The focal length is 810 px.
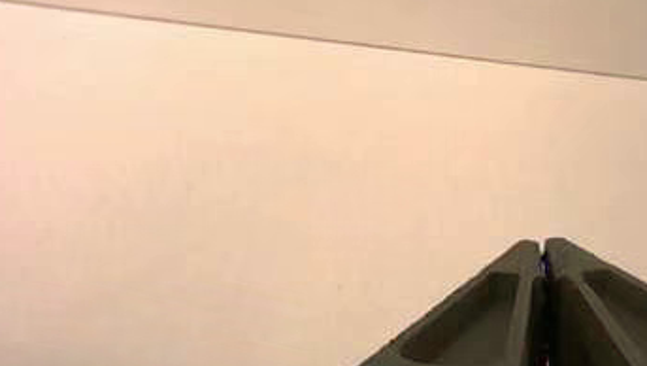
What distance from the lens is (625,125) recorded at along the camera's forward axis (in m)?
0.609

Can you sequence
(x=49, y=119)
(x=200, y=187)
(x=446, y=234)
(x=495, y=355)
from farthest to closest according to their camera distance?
(x=49, y=119)
(x=200, y=187)
(x=446, y=234)
(x=495, y=355)

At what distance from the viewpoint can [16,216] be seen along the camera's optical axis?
2.174ft

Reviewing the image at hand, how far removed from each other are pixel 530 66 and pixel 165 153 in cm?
31.1

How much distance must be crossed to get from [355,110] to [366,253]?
5.88 inches

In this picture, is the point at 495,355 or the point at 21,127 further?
the point at 21,127

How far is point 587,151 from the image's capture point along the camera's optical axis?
599mm

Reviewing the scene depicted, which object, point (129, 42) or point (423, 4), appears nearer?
point (423, 4)

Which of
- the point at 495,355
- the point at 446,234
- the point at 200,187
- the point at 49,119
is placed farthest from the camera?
the point at 49,119

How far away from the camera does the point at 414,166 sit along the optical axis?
0.622 meters

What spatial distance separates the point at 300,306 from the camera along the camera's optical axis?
1.828ft

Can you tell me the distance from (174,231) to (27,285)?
101mm

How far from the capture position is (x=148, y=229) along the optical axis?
62.9 centimetres

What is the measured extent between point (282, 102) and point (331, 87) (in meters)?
0.043

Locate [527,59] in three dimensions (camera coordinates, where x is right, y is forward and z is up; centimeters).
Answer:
(17.8, 68.1, 10.8)

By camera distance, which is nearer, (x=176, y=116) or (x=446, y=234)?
(x=446, y=234)

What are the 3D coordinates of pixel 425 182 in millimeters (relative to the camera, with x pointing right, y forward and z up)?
(79, 611, 1)

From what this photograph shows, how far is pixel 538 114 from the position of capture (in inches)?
25.00

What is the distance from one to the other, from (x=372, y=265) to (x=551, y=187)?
0.475 ft

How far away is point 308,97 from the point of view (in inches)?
27.42

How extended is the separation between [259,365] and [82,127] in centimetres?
29.1

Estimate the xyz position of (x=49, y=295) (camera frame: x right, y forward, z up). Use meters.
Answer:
(-0.180, 0.605, -0.075)

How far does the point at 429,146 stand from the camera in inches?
24.94
